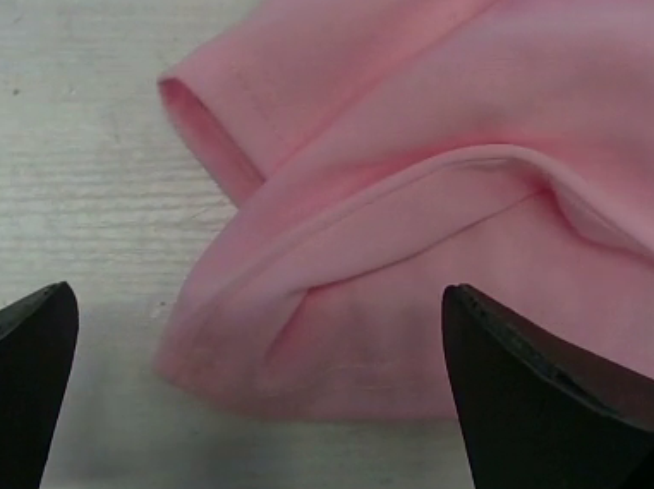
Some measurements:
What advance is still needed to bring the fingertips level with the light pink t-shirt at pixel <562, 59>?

Estimated 5.4cm.

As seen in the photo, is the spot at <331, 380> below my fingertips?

Yes.

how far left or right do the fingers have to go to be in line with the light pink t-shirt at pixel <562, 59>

Roughly 7.2cm right for the light pink t-shirt at pixel <562, 59>.

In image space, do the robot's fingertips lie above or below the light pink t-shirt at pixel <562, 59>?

In the picture, the robot's fingertips are below the light pink t-shirt at pixel <562, 59>.

